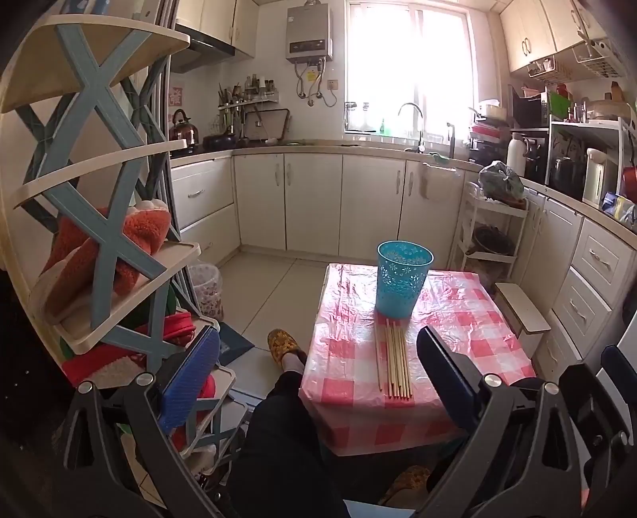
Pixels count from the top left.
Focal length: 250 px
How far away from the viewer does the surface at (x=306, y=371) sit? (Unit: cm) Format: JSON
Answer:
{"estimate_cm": 42.1}
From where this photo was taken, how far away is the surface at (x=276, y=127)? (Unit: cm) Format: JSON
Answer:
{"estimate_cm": 176.4}
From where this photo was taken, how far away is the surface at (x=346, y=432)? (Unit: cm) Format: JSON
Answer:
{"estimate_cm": 36.9}
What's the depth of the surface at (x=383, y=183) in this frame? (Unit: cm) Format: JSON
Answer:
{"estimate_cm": 136.1}
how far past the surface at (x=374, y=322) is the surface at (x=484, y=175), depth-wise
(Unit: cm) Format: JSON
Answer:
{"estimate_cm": 44.8}
